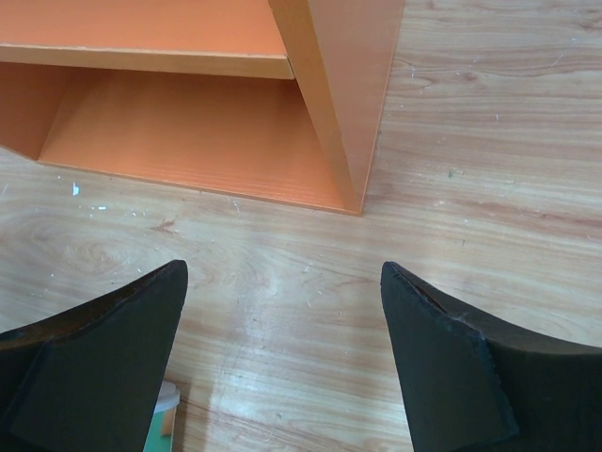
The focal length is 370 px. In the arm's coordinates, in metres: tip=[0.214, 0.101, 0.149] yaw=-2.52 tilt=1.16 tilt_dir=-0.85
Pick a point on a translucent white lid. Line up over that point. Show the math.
Translucent white lid: pixel (167, 399)
Where the gripper would land: (330, 299)
Gap right in the image ≈ -0.111 m
Gap up in the image ≈ -0.069 m
Image right, in the arm's axes = (cos(yaw), sin(yaw)) = (cos(-2.52), sin(-2.52)) = (-0.813, -0.582)
Image up, in the arm's axes = (-sin(yaw), cos(yaw)) = (0.582, -0.813)
Move = gap right · image right + gap up · image up = -0.111 · (-0.813, -0.582) + (-0.069) · (0.582, -0.813) = (0.050, 0.121) m
Goal = tip + move = (0.214, 0.101) + (0.050, 0.121) = (0.264, 0.222) m
Length of the move = √(0.050² + 0.121²) = 0.131 m
Lined up already (within 0.02 m)? 0.131 ≥ 0.02, so no
